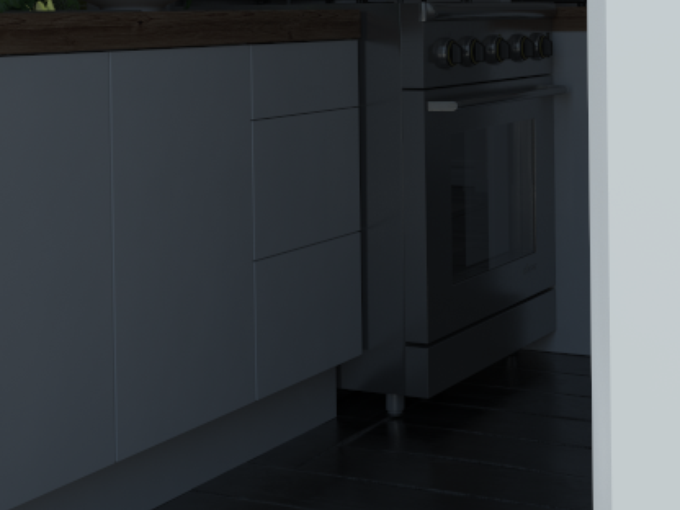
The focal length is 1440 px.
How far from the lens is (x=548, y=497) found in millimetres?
2648

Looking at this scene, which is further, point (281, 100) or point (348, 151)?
point (348, 151)

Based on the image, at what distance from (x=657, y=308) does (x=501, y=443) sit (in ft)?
8.41

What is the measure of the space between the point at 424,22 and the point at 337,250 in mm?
508

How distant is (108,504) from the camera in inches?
102

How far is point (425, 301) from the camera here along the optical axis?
3.07 metres

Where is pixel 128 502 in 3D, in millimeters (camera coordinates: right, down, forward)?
(-358, 416, 2631)

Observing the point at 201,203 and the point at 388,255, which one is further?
the point at 388,255

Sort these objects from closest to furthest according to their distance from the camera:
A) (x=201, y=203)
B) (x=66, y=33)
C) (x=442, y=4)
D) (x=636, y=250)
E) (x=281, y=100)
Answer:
(x=636, y=250) < (x=66, y=33) < (x=201, y=203) < (x=281, y=100) < (x=442, y=4)

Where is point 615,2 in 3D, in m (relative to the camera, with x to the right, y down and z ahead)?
(0.08, -0.08, 0.43)

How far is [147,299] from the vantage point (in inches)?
99.0

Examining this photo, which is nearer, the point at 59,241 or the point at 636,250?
the point at 636,250

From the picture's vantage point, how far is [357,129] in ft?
10.1

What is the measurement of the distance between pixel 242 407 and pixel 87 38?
2.93ft

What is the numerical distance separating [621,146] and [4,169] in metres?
1.85

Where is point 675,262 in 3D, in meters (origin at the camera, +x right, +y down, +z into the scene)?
(0.10, 0.00, 0.44)

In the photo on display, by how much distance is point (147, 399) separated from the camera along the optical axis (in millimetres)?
2539

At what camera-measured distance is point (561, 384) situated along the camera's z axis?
3.40 metres

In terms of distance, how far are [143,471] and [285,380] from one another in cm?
36

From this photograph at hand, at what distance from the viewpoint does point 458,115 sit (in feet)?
10.3

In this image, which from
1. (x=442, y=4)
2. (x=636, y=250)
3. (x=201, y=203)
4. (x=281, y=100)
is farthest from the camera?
(x=442, y=4)

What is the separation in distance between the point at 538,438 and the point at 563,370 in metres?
0.57

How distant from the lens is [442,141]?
3.08 metres
